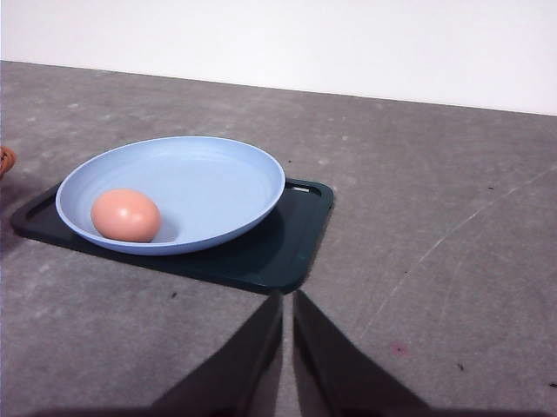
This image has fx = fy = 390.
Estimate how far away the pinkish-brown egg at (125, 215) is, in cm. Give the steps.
Physical size ≈ 5.2 cm
Opposite edges: (90, 213), (161, 217)
Apparent size = √((161 - 90)² + (217 - 213)²) = 71 px
Depth = focal length · physical size / apparent size = 390 · 5.2 / 71 = 28.6 cm
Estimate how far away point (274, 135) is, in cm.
54.5
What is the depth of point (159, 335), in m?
0.256
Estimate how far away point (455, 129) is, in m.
0.582
